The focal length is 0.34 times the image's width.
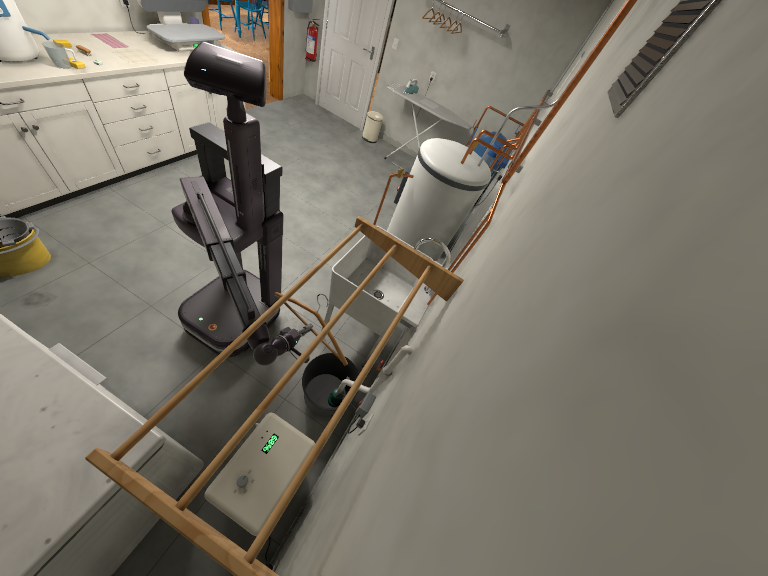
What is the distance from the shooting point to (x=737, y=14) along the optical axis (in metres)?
0.308

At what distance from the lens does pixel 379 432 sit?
825 mm

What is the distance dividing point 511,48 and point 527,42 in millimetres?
168

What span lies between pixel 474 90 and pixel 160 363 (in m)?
4.474

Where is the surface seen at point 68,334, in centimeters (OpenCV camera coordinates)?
(-201.7, 29.7, 181.7)

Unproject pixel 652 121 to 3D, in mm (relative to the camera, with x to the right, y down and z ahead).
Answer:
(330, -204, 349)

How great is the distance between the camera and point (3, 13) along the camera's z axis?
1.684 meters

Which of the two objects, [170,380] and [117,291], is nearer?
[170,380]

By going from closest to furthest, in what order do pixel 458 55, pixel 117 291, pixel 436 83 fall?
pixel 117 291 < pixel 458 55 < pixel 436 83

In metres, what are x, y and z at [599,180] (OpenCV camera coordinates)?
(0.300, -0.150, 0.396)

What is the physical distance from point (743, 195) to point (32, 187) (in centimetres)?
347.4

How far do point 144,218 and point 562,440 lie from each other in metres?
3.266

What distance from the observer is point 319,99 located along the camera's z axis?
183.65 inches

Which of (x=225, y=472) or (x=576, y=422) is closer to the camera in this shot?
(x=576, y=422)

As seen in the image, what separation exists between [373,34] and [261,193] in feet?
12.697

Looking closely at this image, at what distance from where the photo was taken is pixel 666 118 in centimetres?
32.0

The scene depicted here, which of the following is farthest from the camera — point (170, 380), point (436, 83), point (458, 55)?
point (436, 83)

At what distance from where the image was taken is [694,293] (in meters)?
0.164

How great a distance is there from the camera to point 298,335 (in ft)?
3.299

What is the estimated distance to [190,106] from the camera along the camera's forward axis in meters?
2.760

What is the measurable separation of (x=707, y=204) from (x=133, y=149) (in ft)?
11.757

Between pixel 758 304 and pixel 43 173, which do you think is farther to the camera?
pixel 43 173

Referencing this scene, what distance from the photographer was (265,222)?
1.405 meters
